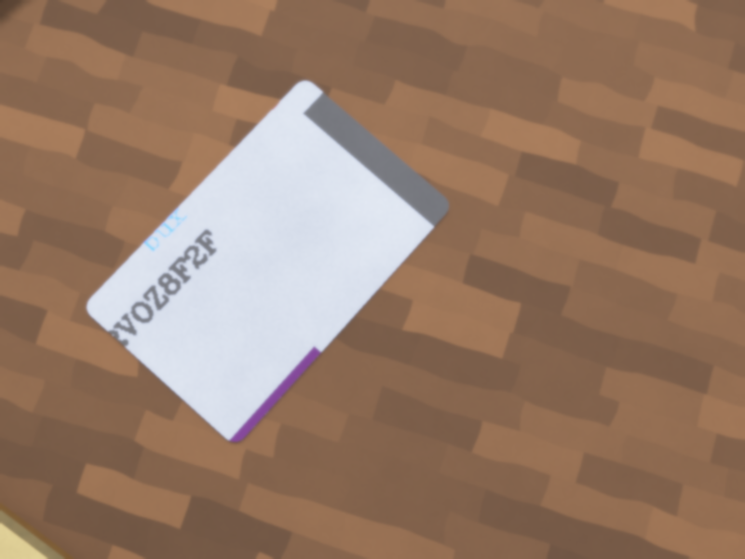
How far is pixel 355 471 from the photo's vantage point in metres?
0.28

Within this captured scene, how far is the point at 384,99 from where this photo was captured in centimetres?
29.6

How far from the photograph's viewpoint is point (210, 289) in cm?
28.3

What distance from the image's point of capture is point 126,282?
0.28 meters

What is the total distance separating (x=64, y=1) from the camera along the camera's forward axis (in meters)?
0.30

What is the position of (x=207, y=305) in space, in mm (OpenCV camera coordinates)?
(-43, 7, 282)

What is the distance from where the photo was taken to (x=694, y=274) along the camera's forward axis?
29.1 cm

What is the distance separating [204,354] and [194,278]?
0.02m

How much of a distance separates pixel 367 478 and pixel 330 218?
6.9 cm

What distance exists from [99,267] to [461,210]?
0.10 metres

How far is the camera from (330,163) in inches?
11.46

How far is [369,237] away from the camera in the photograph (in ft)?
0.94

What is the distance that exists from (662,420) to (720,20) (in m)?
0.12

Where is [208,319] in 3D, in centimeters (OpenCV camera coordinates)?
(-4.3, 1.0, 28.1)

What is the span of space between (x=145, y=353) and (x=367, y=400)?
5.8 centimetres

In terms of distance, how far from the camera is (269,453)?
276 mm

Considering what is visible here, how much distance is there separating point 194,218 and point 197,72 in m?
0.04

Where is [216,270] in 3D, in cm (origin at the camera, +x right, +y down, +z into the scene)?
(-4.1, -0.2, 28.4)
